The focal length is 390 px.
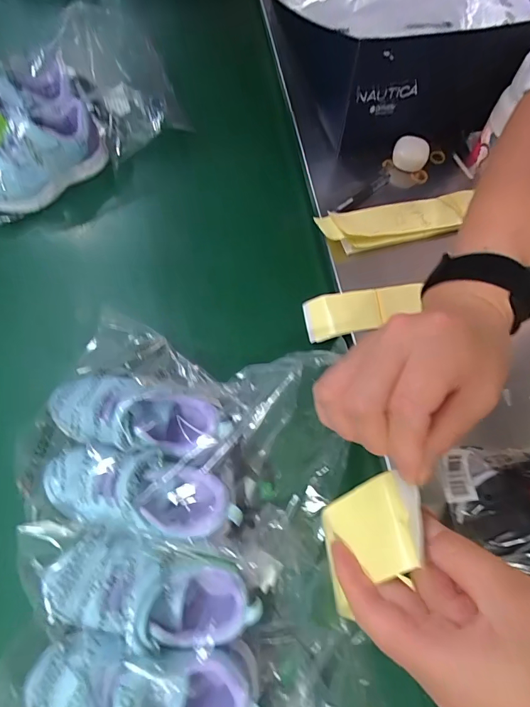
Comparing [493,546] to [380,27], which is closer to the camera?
[493,546]

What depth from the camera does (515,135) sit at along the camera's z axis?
12.02 inches

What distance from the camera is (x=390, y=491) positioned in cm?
22.2

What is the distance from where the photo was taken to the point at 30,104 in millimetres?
495

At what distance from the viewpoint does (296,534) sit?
1.152ft

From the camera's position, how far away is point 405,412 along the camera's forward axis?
185 mm

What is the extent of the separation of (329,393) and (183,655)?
249mm

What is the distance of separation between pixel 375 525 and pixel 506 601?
70 millimetres

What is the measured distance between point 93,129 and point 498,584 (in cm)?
61.9

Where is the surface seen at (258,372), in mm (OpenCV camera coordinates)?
(-7, 20, 370)

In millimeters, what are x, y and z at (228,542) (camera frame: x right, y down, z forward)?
(-36, 183, 359)

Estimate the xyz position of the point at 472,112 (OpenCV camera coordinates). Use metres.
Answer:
(0.275, -0.316, 0.547)

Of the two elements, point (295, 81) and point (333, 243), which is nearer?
point (333, 243)

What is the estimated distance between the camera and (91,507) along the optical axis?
1.086 feet

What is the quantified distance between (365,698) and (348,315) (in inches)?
13.98

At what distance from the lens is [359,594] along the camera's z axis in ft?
0.652

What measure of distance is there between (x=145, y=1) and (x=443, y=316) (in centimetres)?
89.3

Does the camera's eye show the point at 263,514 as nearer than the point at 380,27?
Yes

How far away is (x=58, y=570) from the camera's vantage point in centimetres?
30.7

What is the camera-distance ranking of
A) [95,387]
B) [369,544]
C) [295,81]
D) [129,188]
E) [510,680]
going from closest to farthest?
[510,680] → [369,544] → [95,387] → [129,188] → [295,81]

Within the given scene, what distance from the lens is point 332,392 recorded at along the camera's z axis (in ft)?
0.676

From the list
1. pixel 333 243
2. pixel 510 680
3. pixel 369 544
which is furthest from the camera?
pixel 333 243

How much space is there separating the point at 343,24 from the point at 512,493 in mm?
634
